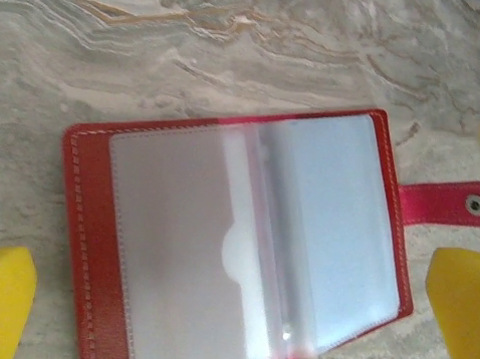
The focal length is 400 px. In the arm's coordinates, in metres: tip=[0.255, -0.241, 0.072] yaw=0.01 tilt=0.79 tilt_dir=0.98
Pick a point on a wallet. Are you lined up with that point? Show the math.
Wallet: pixel (234, 239)
Where the gripper would land, going straight down: (159, 245)
Offset right in the image: about 0.031 m
Offset up in the image: about 0.000 m
Image right, in the arm's axes = (cos(yaw), sin(yaw)) = (cos(0.01), sin(0.01)) = (1.000, 0.010)
Image up, in the arm's axes = (-sin(yaw), cos(yaw)) = (-0.010, 1.000)
Move = offset right * image right + offset up * image up = 0.031 * (1.000, 0.010) + 0.000 * (-0.010, 1.000) = (0.031, 0.000) m
Target = tip + move = (0.255, -0.241) + (0.031, 0.000) = (0.286, -0.241) m
Distance to move = sqrt(0.031^2 + 0.000^2) = 0.031 m
Lined up (within 0.02 m)? 0.031 >= 0.02, so no
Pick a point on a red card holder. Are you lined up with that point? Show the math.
Red card holder: pixel (473, 204)
Where the gripper would land, going straight down: (159, 245)
Offset right in the image: about 0.141 m
Offset up in the image: about 0.012 m
Image right, in the arm's axes = (cos(yaw), sin(yaw)) = (cos(0.01), sin(0.01)) = (1.000, 0.010)
Image up, in the arm's axes = (-sin(yaw), cos(yaw)) = (-0.010, 1.000)
Move = offset right * image right + offset up * image up = 0.141 * (1.000, 0.010) + 0.012 * (-0.010, 1.000) = (0.141, 0.013) m
Target = tip + move = (0.255, -0.241) + (0.141, 0.013) = (0.396, -0.228) m
Distance to move = sqrt(0.141^2 + 0.013^2) = 0.142 m
Lined up (within 0.02 m)? 0.142 >= 0.02, so no
